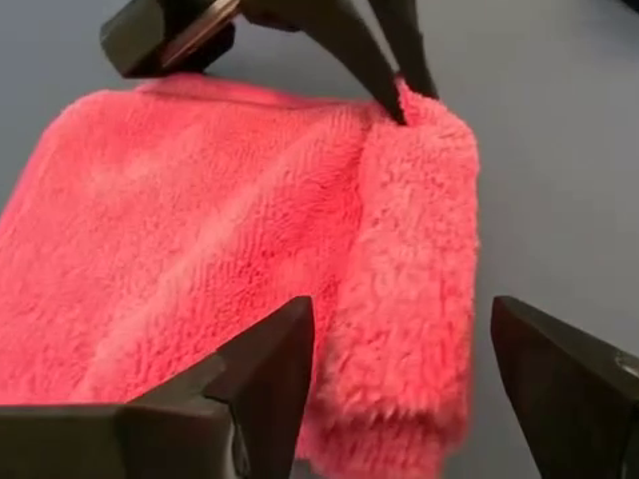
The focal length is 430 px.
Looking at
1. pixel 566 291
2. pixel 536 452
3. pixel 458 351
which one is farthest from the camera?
pixel 566 291

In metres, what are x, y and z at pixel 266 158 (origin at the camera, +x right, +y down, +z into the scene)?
(-0.021, -0.033, 0.178)

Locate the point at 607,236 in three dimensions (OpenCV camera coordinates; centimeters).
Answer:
(11.3, -0.1, 15.8)

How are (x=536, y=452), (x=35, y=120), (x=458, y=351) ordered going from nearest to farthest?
(x=536, y=452) < (x=458, y=351) < (x=35, y=120)

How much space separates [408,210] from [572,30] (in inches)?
7.46

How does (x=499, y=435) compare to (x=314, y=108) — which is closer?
(x=499, y=435)

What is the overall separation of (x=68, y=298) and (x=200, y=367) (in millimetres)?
107

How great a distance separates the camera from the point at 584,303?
0.472ft

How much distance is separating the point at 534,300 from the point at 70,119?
8.04 inches

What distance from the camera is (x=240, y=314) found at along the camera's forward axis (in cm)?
14.4

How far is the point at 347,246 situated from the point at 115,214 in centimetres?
9.1

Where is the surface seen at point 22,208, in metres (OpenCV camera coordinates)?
(-0.115, -0.012, 0.179)

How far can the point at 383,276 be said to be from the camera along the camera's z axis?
12.2 cm

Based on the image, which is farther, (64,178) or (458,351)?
(64,178)

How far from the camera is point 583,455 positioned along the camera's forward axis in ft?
0.214

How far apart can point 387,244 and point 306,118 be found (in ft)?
0.273

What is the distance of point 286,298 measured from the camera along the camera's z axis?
148 millimetres

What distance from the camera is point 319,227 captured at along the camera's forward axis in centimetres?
16.0

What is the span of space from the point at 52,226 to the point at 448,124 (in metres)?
0.154

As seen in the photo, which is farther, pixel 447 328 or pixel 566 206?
pixel 566 206

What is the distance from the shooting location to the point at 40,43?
257 millimetres

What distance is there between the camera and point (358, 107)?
0.183 meters

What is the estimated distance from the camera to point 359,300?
0.120 m
